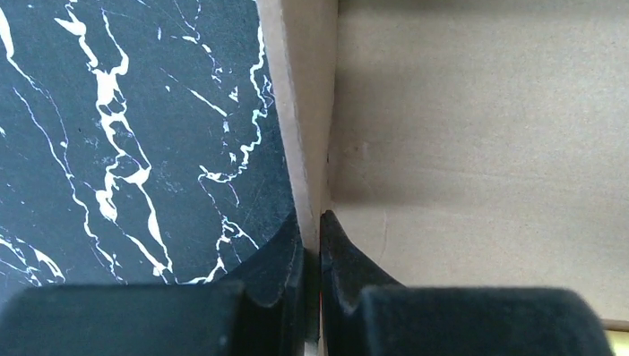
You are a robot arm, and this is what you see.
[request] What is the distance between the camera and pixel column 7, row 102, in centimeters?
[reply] About 18.7 centimeters from the camera.
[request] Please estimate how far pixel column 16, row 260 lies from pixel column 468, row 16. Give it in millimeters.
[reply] About 311 millimeters apart.
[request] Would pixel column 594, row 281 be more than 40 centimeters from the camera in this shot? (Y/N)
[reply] N
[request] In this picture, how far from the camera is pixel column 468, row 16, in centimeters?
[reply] Close to 11.7 centimeters.
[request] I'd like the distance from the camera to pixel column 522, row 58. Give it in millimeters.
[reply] Looks like 120 millimeters.
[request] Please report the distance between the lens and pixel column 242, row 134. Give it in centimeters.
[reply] 16.3 centimeters, roughly.
